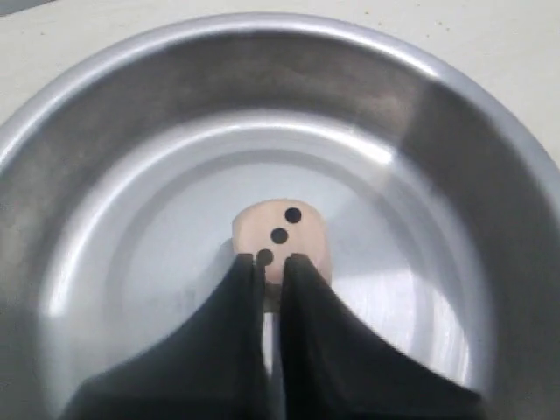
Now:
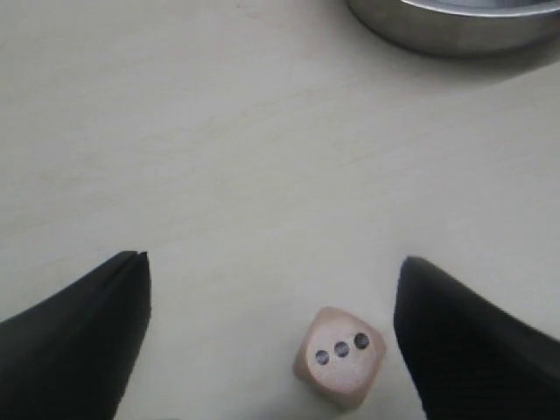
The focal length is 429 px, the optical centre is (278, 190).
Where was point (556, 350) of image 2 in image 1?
on the gripper
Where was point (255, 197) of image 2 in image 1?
out of view
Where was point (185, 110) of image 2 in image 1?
out of view
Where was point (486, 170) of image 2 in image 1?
out of view
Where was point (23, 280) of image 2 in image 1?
out of view
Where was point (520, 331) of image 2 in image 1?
on the gripper
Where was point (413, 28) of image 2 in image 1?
out of view
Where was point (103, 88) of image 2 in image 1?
out of view
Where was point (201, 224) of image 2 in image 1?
out of view
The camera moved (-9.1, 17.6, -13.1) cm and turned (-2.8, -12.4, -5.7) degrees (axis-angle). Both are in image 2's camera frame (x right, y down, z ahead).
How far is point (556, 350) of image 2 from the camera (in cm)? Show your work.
In image 1: it moves with the camera, so can't triangulate
Estimated depth ≈ 7.3 cm
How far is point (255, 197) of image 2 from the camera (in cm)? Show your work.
In image 1: out of view, so can't triangulate
Estimated depth ≈ 23.0 cm
